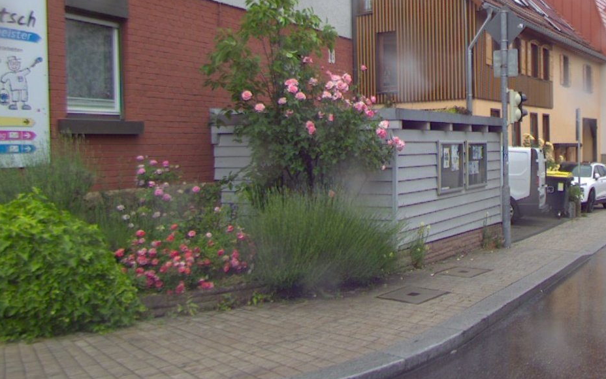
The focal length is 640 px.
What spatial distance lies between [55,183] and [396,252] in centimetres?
397

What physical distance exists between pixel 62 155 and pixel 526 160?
11.7 metres

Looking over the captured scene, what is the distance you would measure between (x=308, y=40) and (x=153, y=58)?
2.16 meters

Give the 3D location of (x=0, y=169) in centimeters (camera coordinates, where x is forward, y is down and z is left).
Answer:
(718, -21, 297)

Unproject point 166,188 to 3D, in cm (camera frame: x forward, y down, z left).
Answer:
(794, -2, 153)

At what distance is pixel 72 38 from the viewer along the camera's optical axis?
8.73 metres

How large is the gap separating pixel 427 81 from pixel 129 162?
14301 millimetres

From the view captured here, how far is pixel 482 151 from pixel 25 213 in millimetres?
7958

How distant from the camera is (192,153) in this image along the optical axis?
392 inches

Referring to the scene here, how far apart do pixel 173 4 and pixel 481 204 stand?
20.2ft

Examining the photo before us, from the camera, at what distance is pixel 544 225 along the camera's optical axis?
1489 cm

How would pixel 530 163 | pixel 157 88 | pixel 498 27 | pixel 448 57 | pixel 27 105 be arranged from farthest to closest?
pixel 448 57 > pixel 530 163 > pixel 498 27 > pixel 157 88 > pixel 27 105

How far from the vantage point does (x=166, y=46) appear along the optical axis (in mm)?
9488

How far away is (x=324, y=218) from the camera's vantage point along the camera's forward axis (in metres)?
7.15

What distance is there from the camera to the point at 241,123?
9138 millimetres

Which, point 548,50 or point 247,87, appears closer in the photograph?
point 247,87

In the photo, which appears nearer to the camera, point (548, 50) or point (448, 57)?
point (448, 57)

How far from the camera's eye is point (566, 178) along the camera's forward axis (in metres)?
17.7

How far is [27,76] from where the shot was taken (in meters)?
7.82

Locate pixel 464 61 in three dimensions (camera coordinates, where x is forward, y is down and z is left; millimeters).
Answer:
(20084, -3963, -5194)

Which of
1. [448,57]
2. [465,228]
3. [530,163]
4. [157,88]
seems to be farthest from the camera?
[448,57]

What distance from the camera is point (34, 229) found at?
5752mm

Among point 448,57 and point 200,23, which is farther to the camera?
point 448,57
